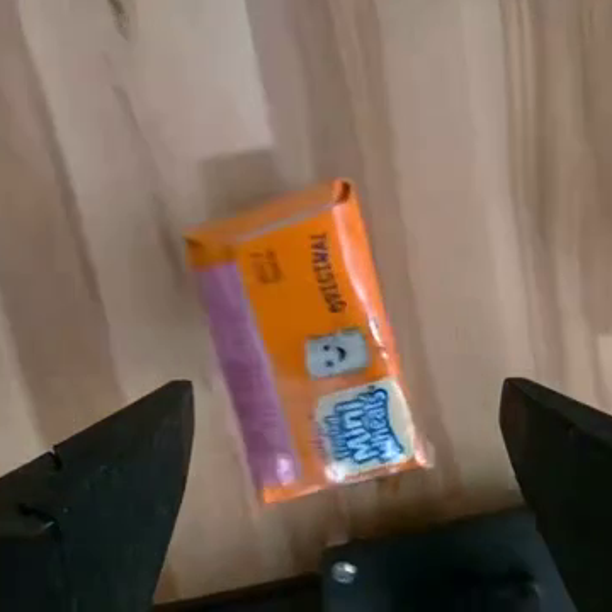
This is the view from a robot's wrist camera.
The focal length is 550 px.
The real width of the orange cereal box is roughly 3.9 cm.
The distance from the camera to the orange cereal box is 12.0 cm.
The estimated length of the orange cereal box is 6.8 cm.
